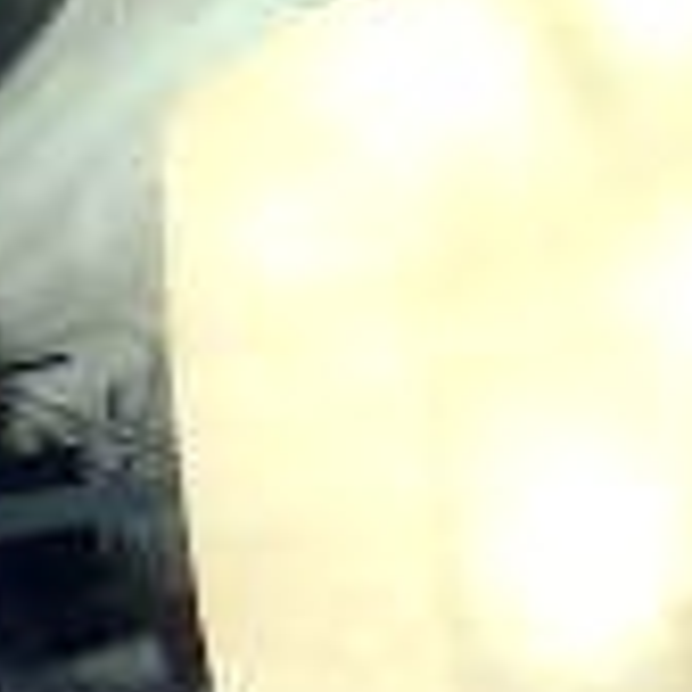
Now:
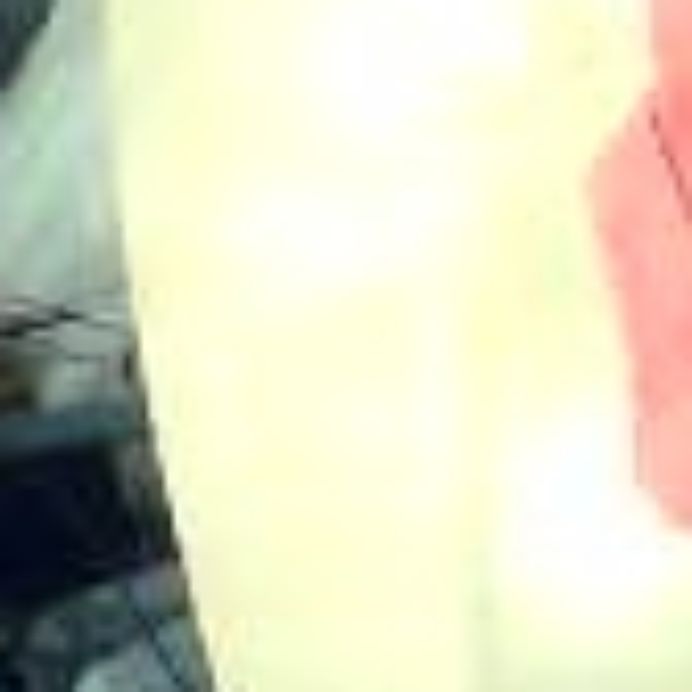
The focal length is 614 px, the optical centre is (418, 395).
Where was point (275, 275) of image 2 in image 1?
out of view
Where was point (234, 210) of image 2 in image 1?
[359, 594]
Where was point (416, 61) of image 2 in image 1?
[653, 563]
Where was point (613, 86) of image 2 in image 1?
out of view
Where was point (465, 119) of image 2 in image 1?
out of view
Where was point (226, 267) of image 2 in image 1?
[342, 650]
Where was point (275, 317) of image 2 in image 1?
out of view
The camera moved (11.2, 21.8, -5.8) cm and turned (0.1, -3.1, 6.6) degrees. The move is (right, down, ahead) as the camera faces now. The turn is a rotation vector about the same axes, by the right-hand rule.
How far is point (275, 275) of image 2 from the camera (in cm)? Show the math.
In image 1: out of view, so can't triangulate
Depth ~ 34.4 cm
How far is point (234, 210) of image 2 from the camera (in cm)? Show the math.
In image 1: (359, 594)
Lens distortion: too large to triangulate
Depth ~ 36.2 cm
